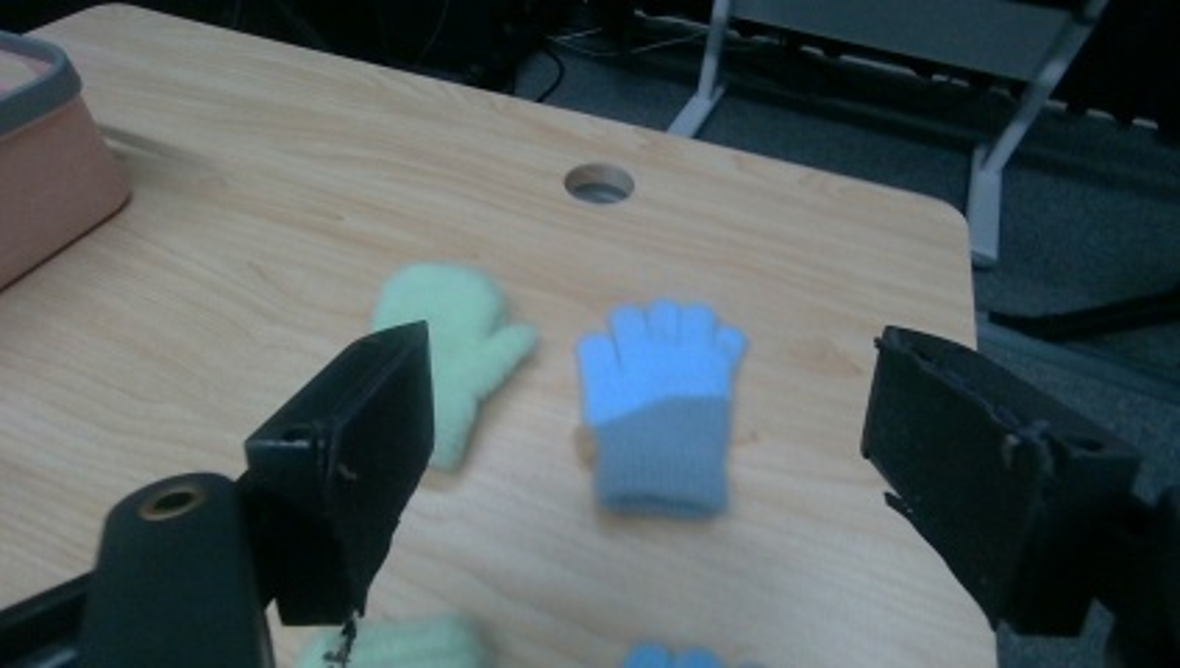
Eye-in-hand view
If one person said the blue mitten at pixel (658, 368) is left of the green glove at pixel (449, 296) and another said the green glove is left of the blue mitten, which claim would be wrong, the second claim or the first claim?
the first claim
Which way could the green glove slide in the image and risk hitting the blue mitten, right or left?
right
